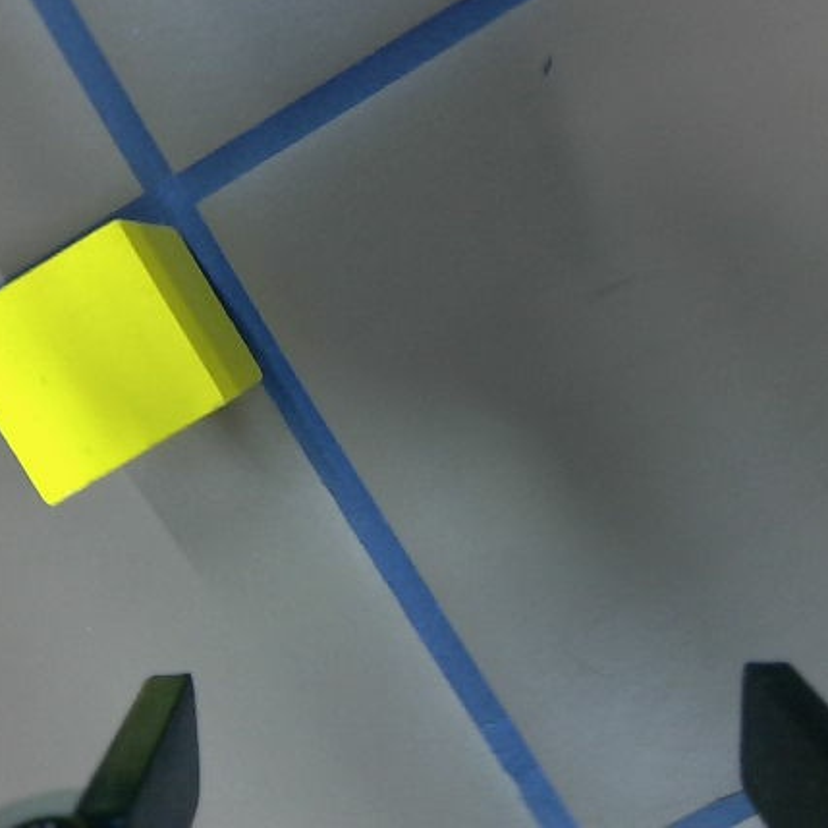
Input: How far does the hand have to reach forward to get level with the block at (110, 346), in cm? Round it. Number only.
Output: 5
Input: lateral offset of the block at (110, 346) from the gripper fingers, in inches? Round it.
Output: left: 3
